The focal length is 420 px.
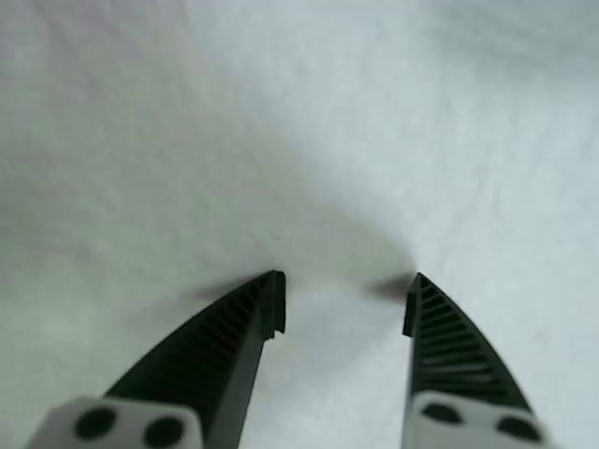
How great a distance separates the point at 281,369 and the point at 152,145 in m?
0.07

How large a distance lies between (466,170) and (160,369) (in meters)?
0.09

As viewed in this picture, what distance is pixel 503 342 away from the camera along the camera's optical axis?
0.429 feet

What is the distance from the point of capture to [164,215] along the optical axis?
0.368 ft

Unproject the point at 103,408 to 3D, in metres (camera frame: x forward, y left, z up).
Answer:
(0.074, 0.036, -0.032)

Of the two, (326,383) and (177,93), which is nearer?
(177,93)

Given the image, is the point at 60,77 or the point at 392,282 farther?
the point at 392,282

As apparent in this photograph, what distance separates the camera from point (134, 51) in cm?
10.2

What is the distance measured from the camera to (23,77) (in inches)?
3.98

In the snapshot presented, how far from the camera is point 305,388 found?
0.13 meters

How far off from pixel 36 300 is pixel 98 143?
0.154ft

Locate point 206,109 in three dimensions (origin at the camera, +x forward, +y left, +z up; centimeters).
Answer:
(10.7, 2.6, 2.9)

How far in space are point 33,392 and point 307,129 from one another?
10.8 centimetres

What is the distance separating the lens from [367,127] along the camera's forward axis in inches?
4.36

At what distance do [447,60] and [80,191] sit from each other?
10.0 centimetres

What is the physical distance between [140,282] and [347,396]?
0.07 m

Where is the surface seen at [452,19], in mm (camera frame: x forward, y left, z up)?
(106, -36, 51)

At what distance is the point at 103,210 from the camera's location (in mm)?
111

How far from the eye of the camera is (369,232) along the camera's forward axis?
0.387 ft

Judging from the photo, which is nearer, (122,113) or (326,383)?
(122,113)

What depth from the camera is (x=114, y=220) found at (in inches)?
4.39
